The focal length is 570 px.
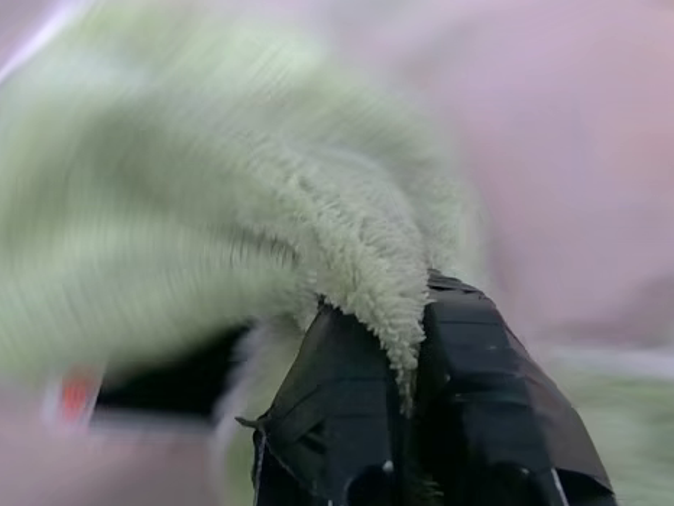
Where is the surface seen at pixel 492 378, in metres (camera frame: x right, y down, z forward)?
(0.017, 0.014, 0.062)

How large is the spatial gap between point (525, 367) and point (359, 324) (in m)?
0.019

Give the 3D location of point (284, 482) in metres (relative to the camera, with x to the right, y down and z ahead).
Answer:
(-0.005, 0.023, 0.058)

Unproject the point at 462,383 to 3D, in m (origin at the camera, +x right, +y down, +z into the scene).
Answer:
(0.013, 0.014, 0.061)

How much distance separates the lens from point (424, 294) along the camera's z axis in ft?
0.232

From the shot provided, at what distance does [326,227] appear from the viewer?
0.243 feet

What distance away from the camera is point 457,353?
0.064 m

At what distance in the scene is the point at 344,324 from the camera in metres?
0.067

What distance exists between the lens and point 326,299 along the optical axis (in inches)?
2.78

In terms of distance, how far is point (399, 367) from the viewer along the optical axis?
0.218 ft

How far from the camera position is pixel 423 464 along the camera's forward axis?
66mm

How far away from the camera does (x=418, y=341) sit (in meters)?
0.068

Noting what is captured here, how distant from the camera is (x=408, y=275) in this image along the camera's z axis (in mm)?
71
